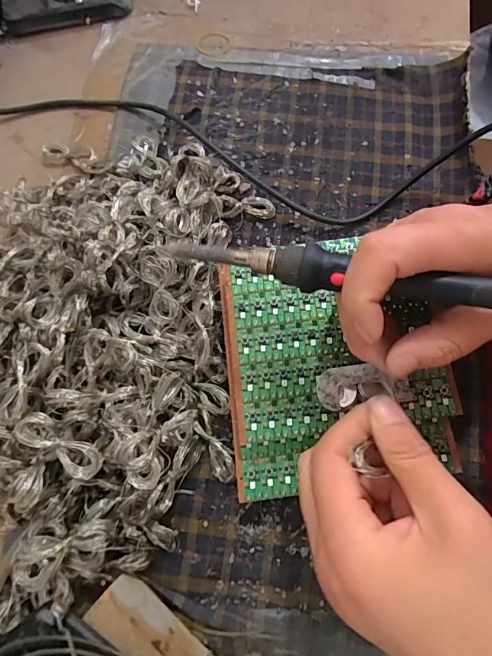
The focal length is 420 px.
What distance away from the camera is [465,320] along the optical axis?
0.184m

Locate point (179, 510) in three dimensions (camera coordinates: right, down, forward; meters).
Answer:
(-0.039, 0.109, 0.273)

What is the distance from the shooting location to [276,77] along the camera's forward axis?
32.8 cm

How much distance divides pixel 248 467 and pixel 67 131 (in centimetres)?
29.8

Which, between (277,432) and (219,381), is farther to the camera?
(219,381)

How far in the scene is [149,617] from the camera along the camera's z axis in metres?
0.243

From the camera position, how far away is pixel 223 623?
0.255 m

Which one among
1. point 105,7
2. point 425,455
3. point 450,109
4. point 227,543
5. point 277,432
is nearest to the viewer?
point 425,455

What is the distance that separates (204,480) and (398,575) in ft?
0.460

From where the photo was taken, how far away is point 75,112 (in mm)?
340

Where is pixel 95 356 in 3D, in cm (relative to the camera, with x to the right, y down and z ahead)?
(-8.6, 1.5, 25.3)

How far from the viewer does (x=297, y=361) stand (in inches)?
9.72

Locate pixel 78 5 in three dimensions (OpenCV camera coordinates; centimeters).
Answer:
(-14.7, -28.5, 34.7)

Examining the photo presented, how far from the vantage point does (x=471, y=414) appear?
26.8cm

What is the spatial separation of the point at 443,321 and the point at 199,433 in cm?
16.2

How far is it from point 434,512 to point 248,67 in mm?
345

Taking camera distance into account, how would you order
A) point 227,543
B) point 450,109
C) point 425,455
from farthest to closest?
point 450,109 → point 227,543 → point 425,455

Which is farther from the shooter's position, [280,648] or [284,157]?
[284,157]

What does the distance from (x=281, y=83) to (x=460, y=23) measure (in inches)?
6.75

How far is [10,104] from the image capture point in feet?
1.143

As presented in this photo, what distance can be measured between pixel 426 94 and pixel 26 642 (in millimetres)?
416

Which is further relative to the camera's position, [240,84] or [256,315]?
[240,84]

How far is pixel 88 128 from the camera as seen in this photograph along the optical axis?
336mm
